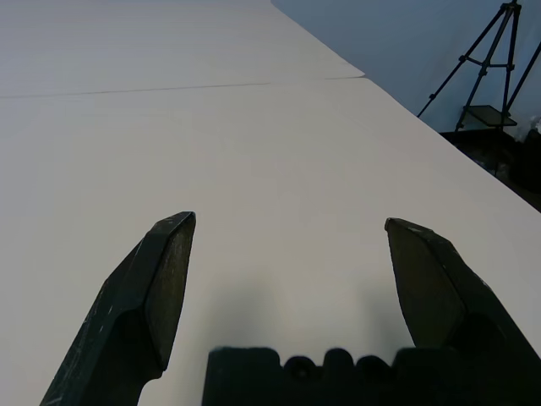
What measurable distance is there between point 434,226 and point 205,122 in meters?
0.23

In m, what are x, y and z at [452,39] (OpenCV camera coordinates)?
(0.817, -0.710, 1.427)

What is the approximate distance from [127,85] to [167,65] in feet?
0.27

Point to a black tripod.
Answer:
[485,65]

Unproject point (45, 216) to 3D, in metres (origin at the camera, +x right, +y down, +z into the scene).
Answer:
(-0.147, 0.010, 0.220)

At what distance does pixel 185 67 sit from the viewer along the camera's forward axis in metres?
0.45

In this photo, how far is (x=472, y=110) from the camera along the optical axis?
1673 mm

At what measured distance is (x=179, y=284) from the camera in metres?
0.11

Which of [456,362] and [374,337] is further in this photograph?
[374,337]

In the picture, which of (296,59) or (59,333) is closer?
(59,333)

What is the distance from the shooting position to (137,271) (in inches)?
3.38

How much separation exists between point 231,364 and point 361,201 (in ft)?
0.68

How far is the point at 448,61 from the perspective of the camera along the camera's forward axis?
149.5 centimetres

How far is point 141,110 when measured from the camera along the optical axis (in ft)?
1.14

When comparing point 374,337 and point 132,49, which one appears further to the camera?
point 132,49

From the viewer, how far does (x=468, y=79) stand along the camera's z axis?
63.29 inches

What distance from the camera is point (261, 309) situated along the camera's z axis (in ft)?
0.58

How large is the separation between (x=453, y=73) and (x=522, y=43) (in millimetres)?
337
